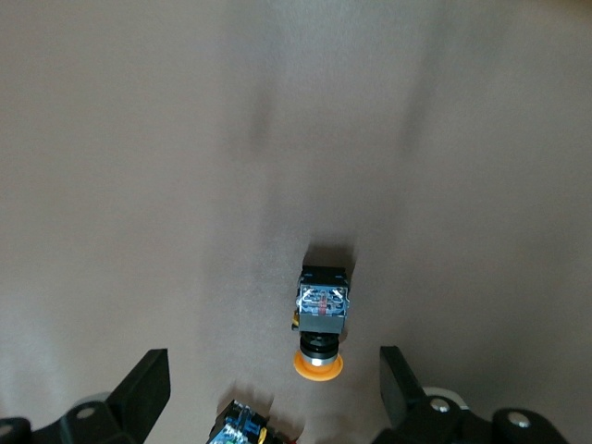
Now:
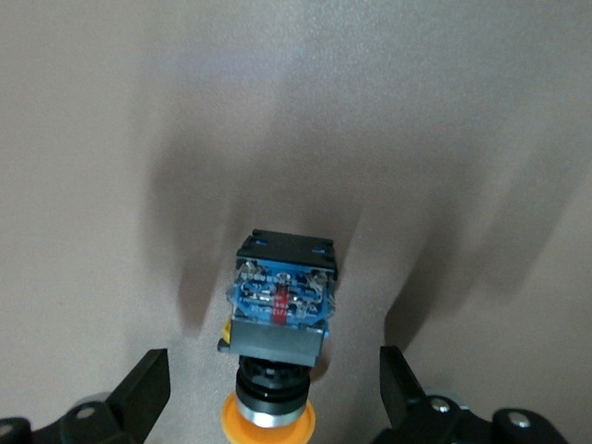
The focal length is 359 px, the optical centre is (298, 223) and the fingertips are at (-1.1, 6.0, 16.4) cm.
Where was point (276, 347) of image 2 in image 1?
[321, 325]
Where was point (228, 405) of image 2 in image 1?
[296, 356]
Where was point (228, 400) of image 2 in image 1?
[296, 353]
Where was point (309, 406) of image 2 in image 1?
[339, 355]
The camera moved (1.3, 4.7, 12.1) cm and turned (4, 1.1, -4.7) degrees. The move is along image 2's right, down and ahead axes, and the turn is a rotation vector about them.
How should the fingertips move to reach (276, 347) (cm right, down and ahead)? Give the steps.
Match in image 1: (321, 325)
Lens distortion: small
Without the rotation = (321, 325) rotated by (-4, -1.1, 4.7) degrees = (305, 354)
Shift in x = 305 - 276 = 29 px
Pixels from centre = 305 - 298 = 7 px
Depth = (focal length * move right - pixels from centre * move ahead) / shift = (359 * 1.3 - 7 * 12.1) / 29 = (466.7 - 84.7) / 29 = 382 / 29 = 13.2 cm
Right of the camera = (x - centre x) * depth / focal length = (276 - 298) * 13.2 / 359 = -0.8 cm
Down from the camera = (y - centre y) * depth / focal length = (347 - 223) * 13.2 / 359 = 4.6 cm
From the fingertips = (right, down, depth) - fingertips = (-0.8, 4.6, 13.2) - (-1.1, 6.0, 16.4) = (0.3, -1.4, -3.2) cm
Would closing now pinch that exact spot? maybe
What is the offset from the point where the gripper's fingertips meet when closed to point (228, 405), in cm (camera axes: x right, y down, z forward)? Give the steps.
Match in image 1: (296, 356)
Lens distortion: small
Without the rotation = (296, 356) rotated by (-4, -1.1, 4.7) degrees = (277, 384)
Shift in x = 277 - 228 = 49 px
Pixels from centre = 277 - 298 = -21 px
Depth = (focal length * move right - pixels from centre * move ahead) / shift = (359 * 1.3 - (-21) * 12.1) / 49 = (466.7 - (-254.1)) / 49 = 720.8 / 49 = 14.7 cm
Right of the camera = (x - centre x) * depth / focal length = (228 - 298) * 14.7 / 359 = -2.9 cm
Down from the camera = (y - centre y) * depth / focal length = (405 - 223) * 14.7 / 359 = 7.5 cm
From the fingertips = (right, down, depth) - fingertips = (-2.9, 7.5, 14.7) - (-1.1, 6.0, 16.4) = (-1.8, 1.5, -1.7) cm
Would closing now pinch that exact spot? maybe
